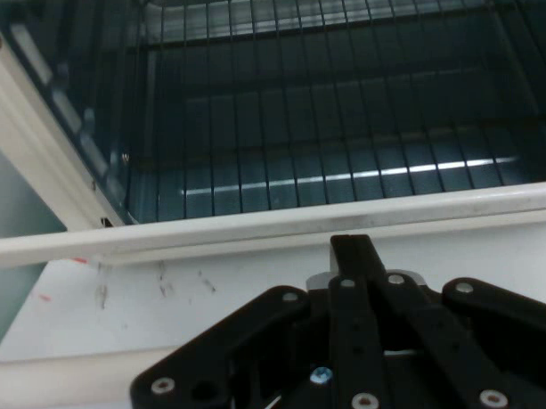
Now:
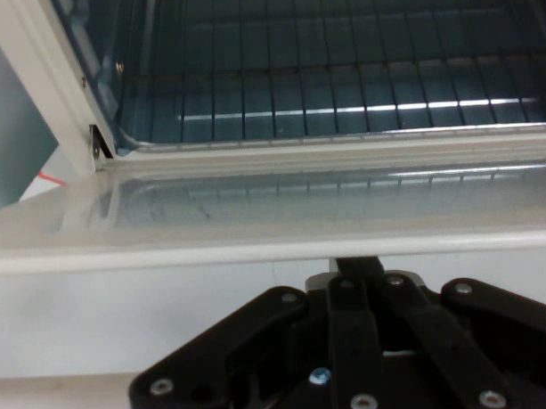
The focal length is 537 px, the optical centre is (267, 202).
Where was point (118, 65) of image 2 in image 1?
[123, 156]
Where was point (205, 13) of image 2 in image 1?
[201, 87]
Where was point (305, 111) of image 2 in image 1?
[297, 181]
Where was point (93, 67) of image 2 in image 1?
[102, 168]
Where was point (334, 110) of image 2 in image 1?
[323, 179]
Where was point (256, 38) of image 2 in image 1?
[249, 110]
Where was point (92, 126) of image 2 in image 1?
[103, 220]
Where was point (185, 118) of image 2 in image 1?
[187, 193]
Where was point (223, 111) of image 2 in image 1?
[222, 185]
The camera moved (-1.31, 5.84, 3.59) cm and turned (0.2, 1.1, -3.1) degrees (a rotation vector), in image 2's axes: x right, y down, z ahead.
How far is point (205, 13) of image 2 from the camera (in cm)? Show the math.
Match in image 1: (201, 87)
Lens distortion: small
Corrected for the turn = (201, 87) rotated by (-0.2, -1.1, 3.1) degrees = (197, 85)
Parallax in y = 85 − 13 = 72 px
Pixels from centre = 85 − 202 = -117 px
Depth = (focal length × move down − pixels from centre × move ahead) ÷ parallax = (537 × 5.84 − (-117) × 3.59) ÷ 72 = (3136.08 − (-420.03)) ÷ 72 = 3556.11 ÷ 72 = 49.4 cm
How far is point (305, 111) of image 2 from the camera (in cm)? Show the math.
Match in image 1: (297, 181)
Lens distortion: small
Corrected for the turn = (297, 181) rotated by (-0.2, -1.1, 3.1) degrees = (288, 184)
Parallax in y = 184 − 111 = 73 px
Pixels from centre = 184 − 202 = -18 px
Depth = (focal length × move down − pixels from centre × move ahead) ÷ parallax = (537 × 5.84 − (-18) × 3.59) ÷ 73 = (3136.08 − (-64.62)) ÷ 73 = 3200.7 ÷ 73 = 43.8 cm
